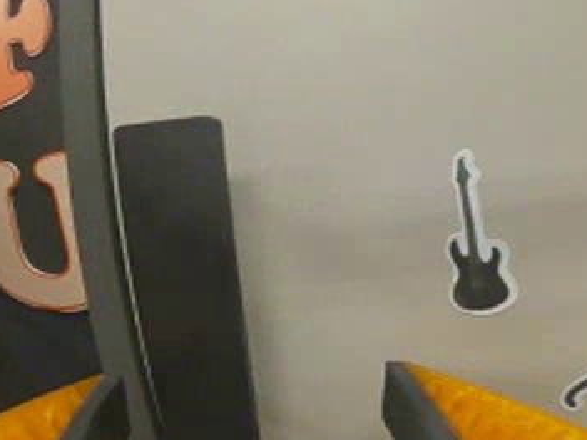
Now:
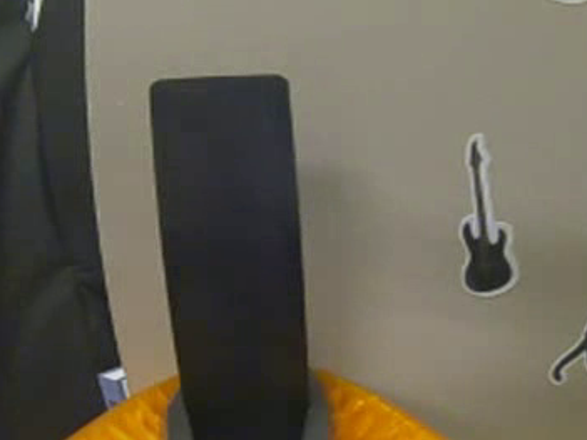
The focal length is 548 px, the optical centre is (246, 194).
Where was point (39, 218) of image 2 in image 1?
out of view
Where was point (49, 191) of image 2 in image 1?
out of view
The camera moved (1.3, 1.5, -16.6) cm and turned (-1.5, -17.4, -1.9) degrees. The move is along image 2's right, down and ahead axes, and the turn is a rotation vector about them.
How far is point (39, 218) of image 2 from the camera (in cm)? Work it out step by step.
Match in image 1: out of view, so can't triangulate
Depth by eye ≈ 131.4 cm
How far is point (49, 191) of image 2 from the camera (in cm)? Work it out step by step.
Match in image 1: out of view, so can't triangulate
Depth by eye ≈ 135.5 cm
